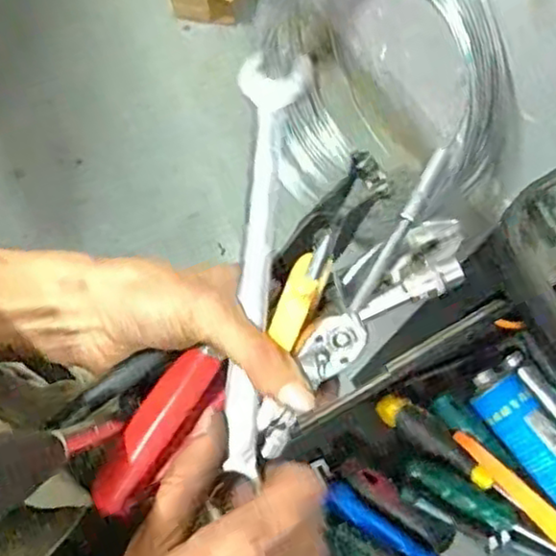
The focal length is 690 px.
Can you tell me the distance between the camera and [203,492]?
0.304m

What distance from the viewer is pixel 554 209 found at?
49.5cm

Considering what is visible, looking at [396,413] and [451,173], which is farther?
[451,173]

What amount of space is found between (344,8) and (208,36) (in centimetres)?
38.6

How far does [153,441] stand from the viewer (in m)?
0.316

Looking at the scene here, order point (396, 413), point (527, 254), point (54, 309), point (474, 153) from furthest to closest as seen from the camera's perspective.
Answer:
point (474, 153) > point (396, 413) > point (527, 254) > point (54, 309)

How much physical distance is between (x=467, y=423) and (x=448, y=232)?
26.3cm

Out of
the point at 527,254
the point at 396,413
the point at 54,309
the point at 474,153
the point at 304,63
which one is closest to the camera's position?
the point at 54,309

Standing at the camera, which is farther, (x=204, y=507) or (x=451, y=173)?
(x=451, y=173)

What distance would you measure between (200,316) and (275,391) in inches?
1.91

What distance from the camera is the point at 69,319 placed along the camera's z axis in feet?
1.127

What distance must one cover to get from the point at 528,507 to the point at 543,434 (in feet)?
0.213

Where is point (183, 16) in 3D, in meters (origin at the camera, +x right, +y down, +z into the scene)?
(-0.244, -0.673, 1.769)

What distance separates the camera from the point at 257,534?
27.0cm

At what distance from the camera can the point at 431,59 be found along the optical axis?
1562mm

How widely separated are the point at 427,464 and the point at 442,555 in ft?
0.235

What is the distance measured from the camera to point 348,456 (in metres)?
0.589

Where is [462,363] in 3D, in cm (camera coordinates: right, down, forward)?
(16.7, 7.7, 63.1)

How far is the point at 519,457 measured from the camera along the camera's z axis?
58.1cm

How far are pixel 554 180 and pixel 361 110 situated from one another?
131.4 cm

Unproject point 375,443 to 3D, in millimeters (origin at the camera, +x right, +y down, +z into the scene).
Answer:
(83, 141, 590)

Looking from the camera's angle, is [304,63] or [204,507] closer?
[204,507]

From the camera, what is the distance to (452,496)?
0.576 meters
